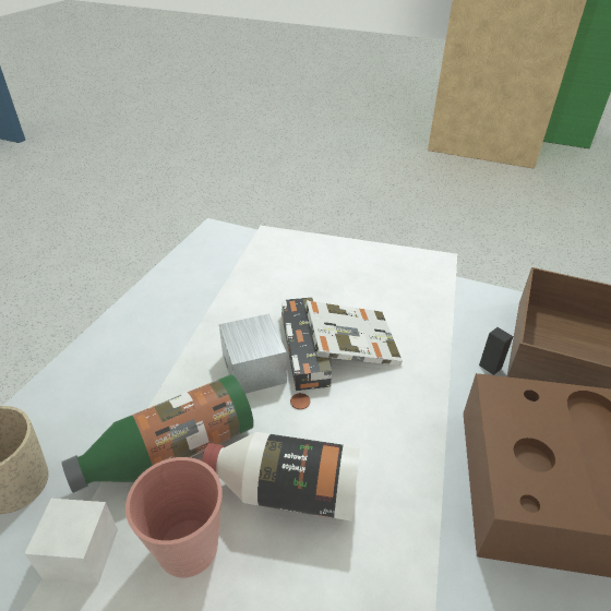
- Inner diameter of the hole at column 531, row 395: 0.014 metres
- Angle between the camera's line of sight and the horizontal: 40 deg
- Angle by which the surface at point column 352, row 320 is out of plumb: 73 deg
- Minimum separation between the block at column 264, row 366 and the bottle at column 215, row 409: 0.008 metres
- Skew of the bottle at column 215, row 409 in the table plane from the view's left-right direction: 31 deg
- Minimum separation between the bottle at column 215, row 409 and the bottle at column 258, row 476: 0.007 metres
